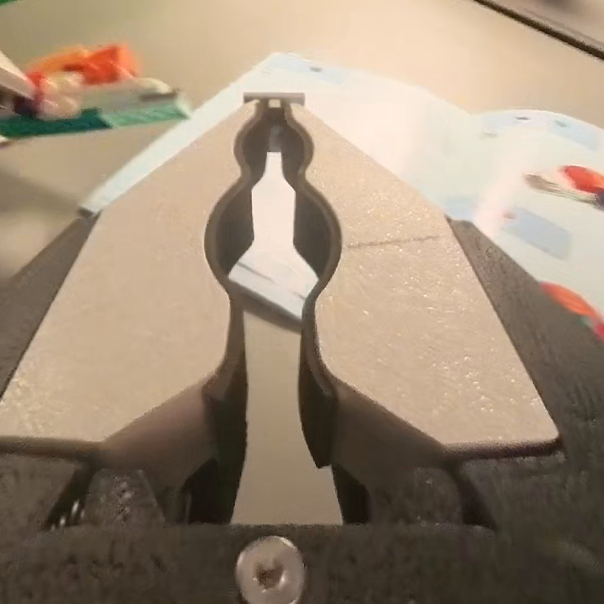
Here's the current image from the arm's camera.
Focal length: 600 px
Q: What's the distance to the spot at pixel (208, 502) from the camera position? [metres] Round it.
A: 0.19
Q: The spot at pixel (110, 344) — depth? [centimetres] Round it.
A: 8
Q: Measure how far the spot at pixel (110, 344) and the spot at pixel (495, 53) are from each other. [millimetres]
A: 368
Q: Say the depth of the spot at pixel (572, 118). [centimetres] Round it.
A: 33
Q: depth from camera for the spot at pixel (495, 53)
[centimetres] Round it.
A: 37
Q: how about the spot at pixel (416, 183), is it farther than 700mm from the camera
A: no
